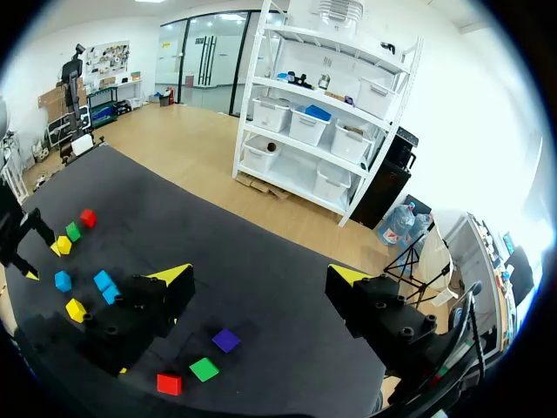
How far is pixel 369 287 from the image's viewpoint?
0.229ft

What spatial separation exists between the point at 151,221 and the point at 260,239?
25.5cm

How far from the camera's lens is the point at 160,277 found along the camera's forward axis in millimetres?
76

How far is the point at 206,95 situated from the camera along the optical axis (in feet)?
10.02

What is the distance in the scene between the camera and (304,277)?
0.34m

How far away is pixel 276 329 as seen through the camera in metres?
0.26

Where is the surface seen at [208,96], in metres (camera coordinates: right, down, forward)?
(-1.148, -2.103, 3.055)

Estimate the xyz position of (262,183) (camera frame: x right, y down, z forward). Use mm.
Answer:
(-41, -184, 1709)

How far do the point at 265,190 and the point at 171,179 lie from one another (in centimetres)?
89.3

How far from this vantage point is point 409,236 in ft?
4.43

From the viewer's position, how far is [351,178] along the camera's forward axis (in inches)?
59.88

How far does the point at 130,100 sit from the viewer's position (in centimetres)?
244.6

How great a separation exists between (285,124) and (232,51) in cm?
234.5

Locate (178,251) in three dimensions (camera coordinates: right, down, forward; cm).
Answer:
(-17.5, 9.6, 32.9)

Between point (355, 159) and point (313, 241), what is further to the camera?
point (313, 241)

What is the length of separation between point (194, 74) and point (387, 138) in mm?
3558

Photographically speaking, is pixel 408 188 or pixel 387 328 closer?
pixel 387 328

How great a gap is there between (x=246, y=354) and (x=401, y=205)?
169.9 cm

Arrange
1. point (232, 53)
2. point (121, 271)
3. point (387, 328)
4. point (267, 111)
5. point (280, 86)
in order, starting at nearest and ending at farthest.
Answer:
point (387, 328) < point (121, 271) < point (280, 86) < point (267, 111) < point (232, 53)

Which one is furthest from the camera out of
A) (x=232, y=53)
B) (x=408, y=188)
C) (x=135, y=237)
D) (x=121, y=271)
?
(x=232, y=53)

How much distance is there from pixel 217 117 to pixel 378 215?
289.1 centimetres

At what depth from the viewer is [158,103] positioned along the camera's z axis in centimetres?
320.6

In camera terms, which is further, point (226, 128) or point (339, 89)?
point (226, 128)
